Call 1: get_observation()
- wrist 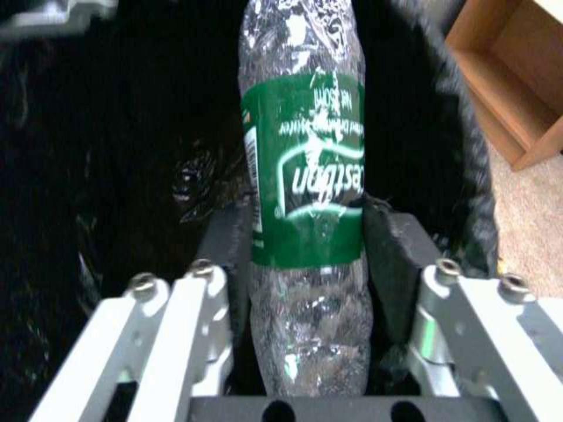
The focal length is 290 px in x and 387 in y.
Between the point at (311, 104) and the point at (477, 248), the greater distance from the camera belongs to the point at (477, 248).
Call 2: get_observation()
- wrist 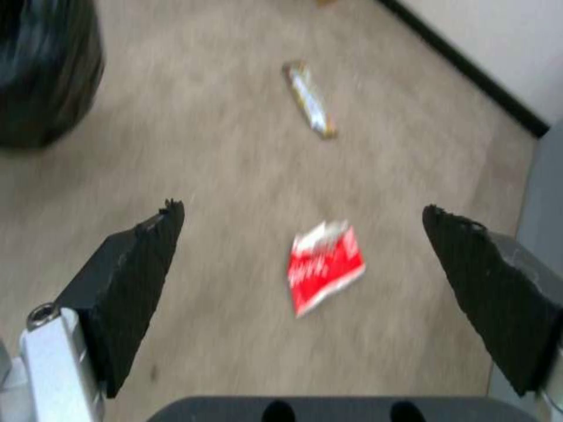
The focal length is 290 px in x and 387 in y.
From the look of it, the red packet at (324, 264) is 52.3 centimeters from the camera.
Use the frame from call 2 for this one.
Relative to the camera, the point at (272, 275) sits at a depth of 50.5 centimeters.
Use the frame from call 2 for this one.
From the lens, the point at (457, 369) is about 53.2 centimeters away.
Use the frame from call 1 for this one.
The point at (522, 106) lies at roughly 95.9 centimeters from the camera.
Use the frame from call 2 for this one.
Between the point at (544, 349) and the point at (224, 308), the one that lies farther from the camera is the point at (224, 308).
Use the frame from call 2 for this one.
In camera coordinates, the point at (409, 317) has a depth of 55.3 centimeters.
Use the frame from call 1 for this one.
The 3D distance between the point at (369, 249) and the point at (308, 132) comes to 4.4 centimeters.
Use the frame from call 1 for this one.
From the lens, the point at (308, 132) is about 10.7 centimeters away.
